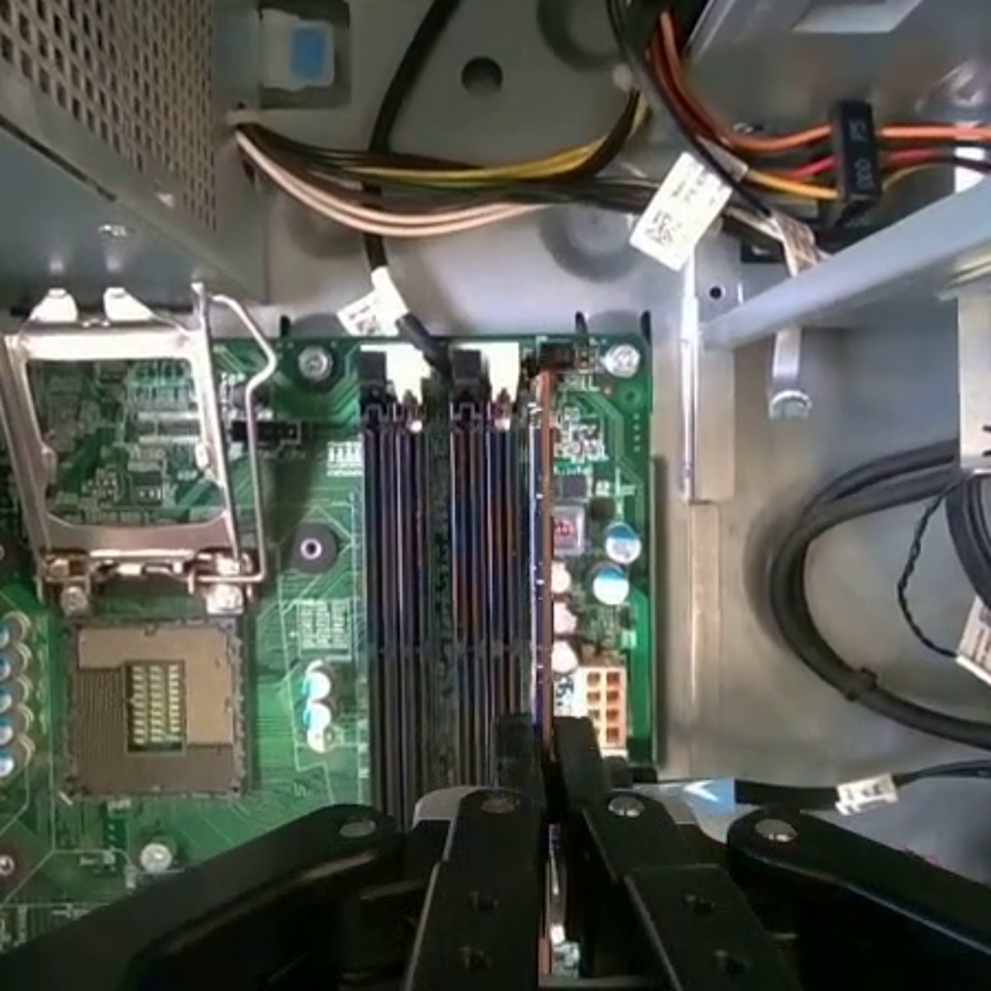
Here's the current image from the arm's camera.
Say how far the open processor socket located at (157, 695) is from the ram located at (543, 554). 9.8 cm
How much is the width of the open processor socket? 4.1 cm
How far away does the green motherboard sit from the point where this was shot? 20.6 cm
